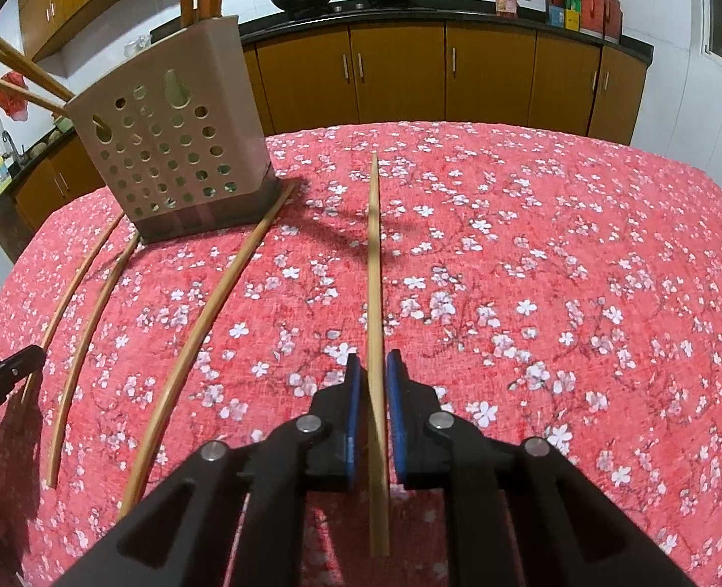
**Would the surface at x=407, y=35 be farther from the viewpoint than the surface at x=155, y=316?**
Yes.

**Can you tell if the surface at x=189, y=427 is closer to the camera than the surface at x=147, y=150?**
Yes.

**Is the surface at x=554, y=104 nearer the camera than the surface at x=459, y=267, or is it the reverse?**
I'd say the surface at x=459, y=267.

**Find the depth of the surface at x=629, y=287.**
Depth: 13.5 centimetres.

